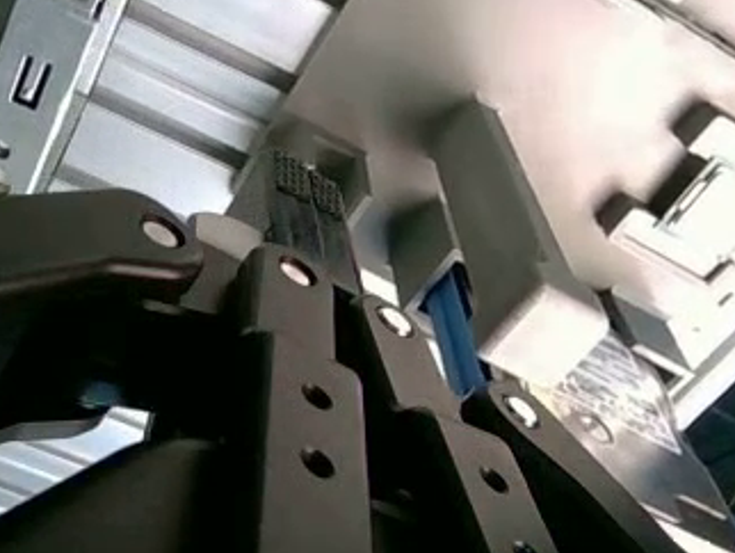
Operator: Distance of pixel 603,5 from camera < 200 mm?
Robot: No
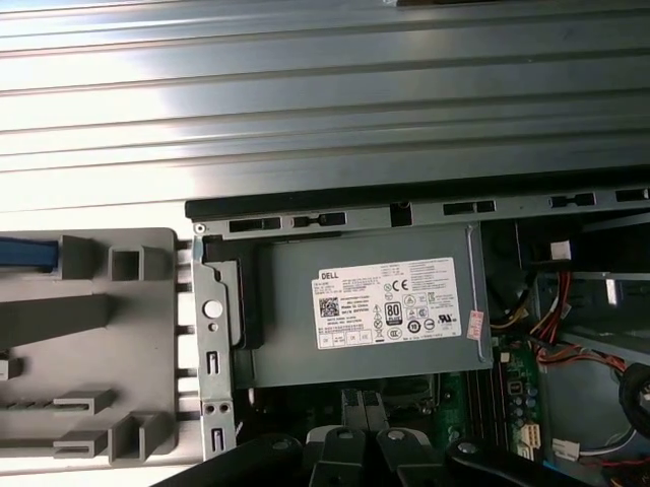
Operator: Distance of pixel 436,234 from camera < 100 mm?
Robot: No
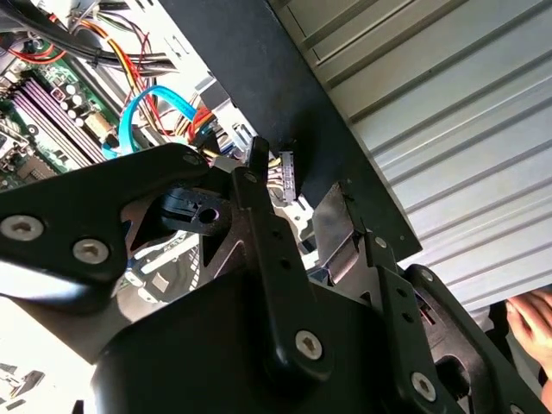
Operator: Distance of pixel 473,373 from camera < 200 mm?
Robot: Yes
